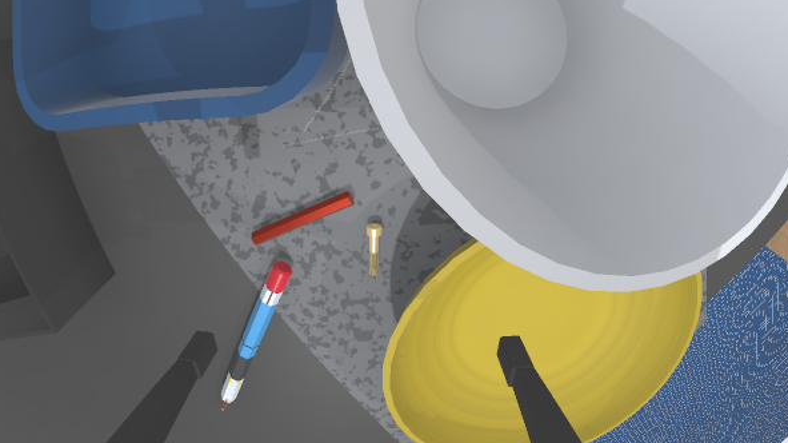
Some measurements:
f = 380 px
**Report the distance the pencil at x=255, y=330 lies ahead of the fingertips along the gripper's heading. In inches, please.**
Close to 2.3 in.

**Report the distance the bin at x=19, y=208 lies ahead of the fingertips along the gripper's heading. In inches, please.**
Close to 1.0 in.

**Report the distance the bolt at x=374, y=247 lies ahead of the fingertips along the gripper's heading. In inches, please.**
Close to 2.4 in.

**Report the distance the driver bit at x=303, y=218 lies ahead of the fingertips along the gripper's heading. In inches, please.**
Close to 2.3 in.

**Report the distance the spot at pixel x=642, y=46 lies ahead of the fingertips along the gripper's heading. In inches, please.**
Close to 0.6 in.

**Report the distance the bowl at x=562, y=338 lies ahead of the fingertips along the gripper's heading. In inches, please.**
Close to 2.6 in.

